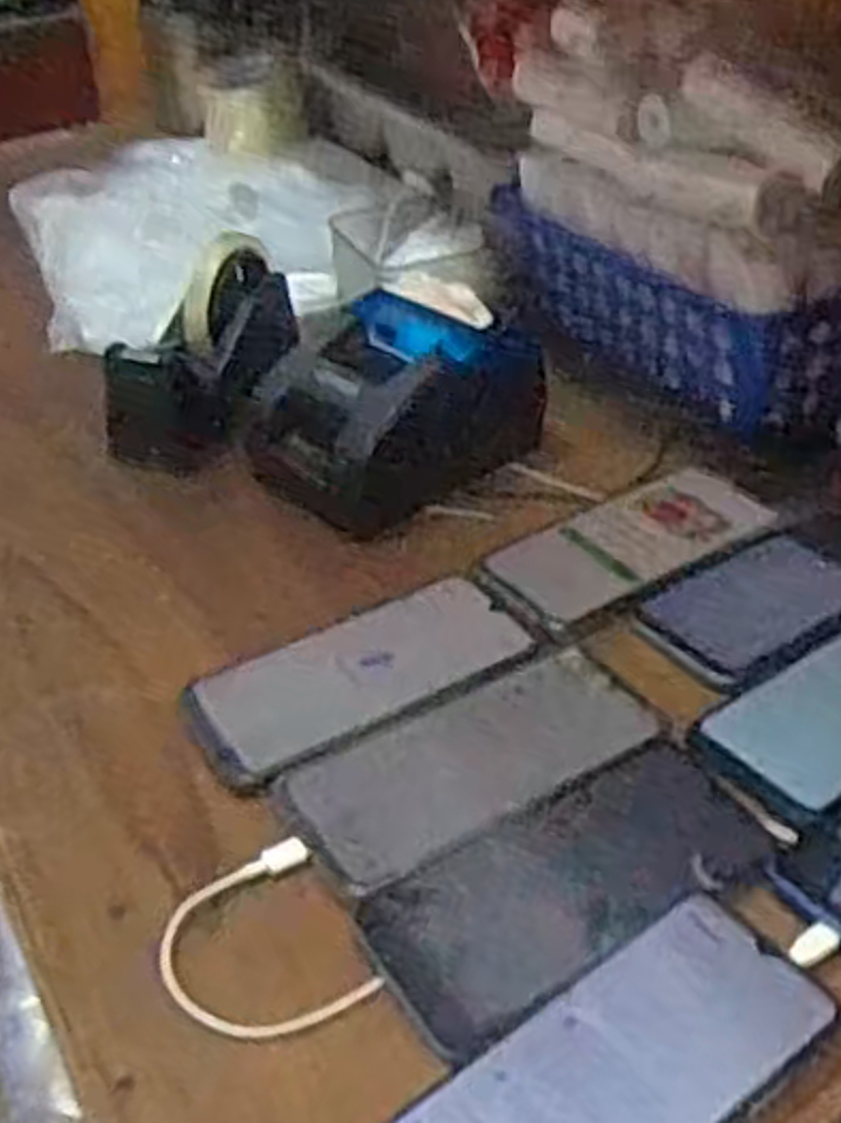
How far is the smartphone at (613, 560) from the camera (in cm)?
75.5
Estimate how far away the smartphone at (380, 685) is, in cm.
67.7
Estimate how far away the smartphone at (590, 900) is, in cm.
55.1
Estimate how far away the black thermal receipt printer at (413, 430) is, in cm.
84.3
